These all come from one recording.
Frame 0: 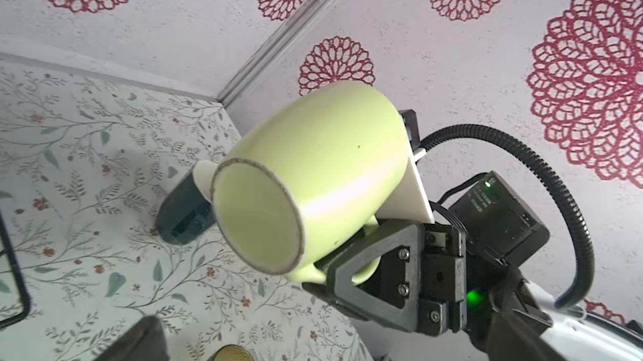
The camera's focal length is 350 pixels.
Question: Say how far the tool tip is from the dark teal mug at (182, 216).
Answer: Approximately 17.6 in

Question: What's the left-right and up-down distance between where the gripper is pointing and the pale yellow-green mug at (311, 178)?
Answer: Left 0.3 in; up 0.0 in

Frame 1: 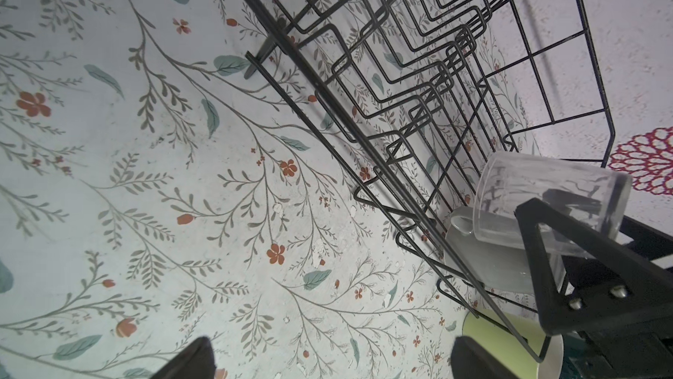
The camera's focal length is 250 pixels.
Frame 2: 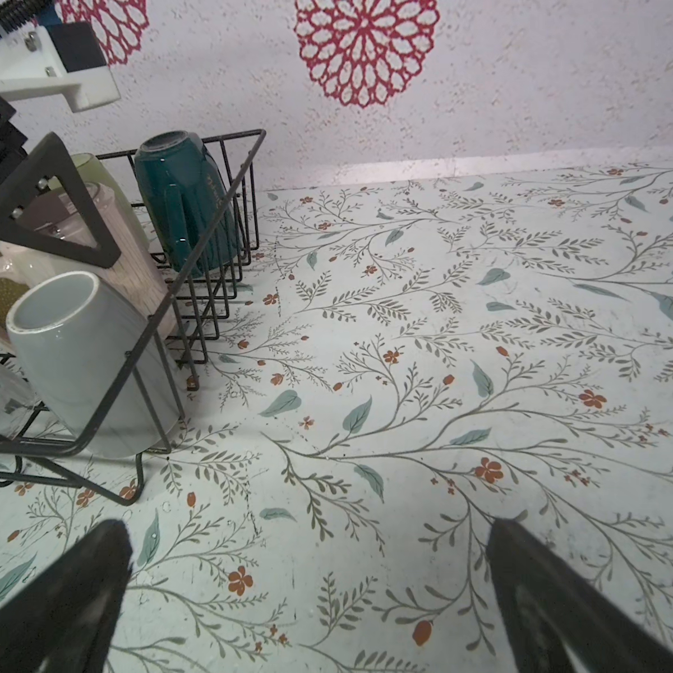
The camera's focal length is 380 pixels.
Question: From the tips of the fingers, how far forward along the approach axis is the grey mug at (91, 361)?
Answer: Approximately 4.8 in

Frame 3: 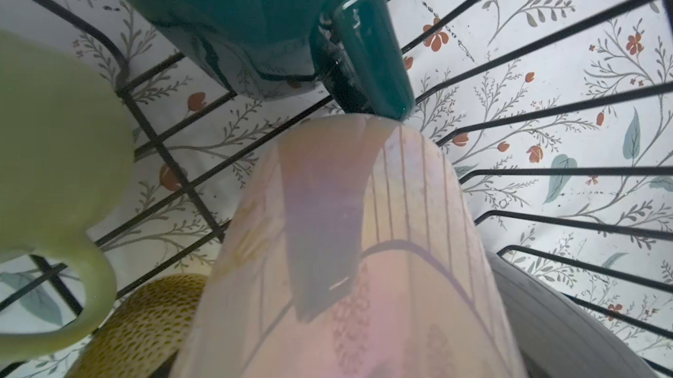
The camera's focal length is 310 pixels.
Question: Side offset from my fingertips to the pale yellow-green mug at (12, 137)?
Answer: Left 3.8 in

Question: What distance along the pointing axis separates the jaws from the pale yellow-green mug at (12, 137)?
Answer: Approximately 1.0 in

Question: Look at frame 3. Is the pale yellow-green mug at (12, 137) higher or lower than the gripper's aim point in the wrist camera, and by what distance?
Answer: Up 2.3 in

